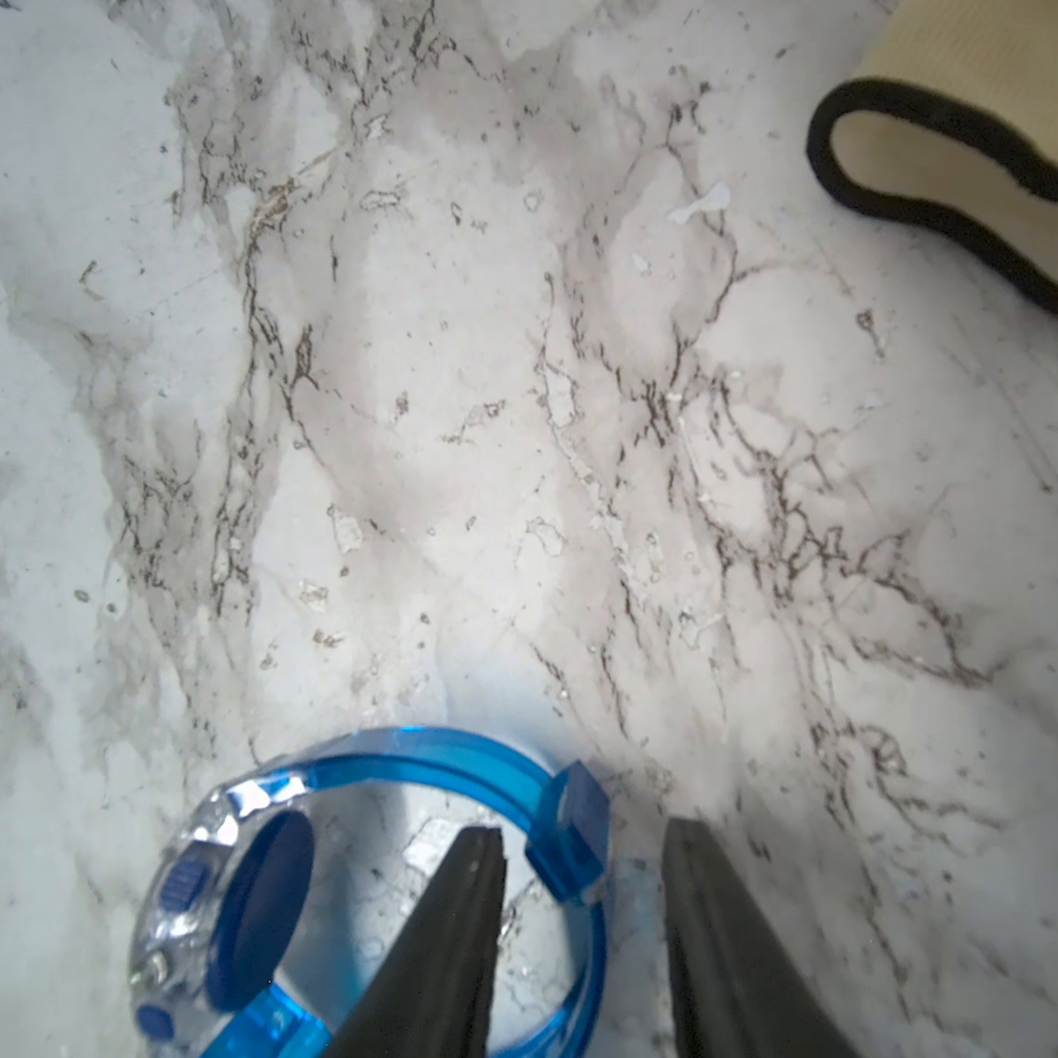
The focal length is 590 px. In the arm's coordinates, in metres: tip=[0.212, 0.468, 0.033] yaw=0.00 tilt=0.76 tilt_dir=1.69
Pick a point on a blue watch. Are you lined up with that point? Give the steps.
Blue watch: pixel (229, 890)
Spot straight below the gripper: (567, 862)
Offset right in the image ≈ -0.054 m
Offset up in the image ≈ -0.005 m
Image right, in the arm's axes = (cos(yaw), sin(yaw)) = (cos(0.00), sin(0.00)) = (1.000, 0.000)
Image up, in the arm's axes = (-sin(yaw), cos(yaw)) = (0.000, 1.000)
Move = offset right × image right + offset up × image up = -0.054 × (1.000, 0.000) + (-0.005) × (0.000, 1.000) = (-0.054, -0.005) m
New position = tip + move = (0.212, 0.468) + (-0.054, -0.005) = (0.158, 0.463) m
Length of the move = √((-0.054)² + (-0.005)²) = 0.054 m
Lined up (within 0.02 m)? 0.054 ≥ 0.02, so no
